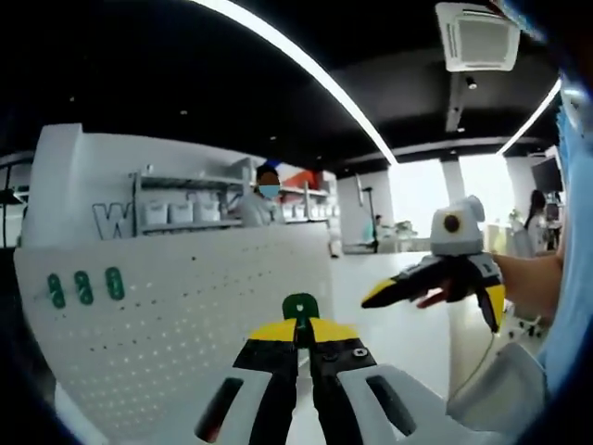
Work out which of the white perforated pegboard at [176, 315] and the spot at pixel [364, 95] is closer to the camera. The white perforated pegboard at [176, 315].
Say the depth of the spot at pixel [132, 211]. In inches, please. 71.4in.
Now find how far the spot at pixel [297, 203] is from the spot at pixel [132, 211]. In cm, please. 301.0cm.
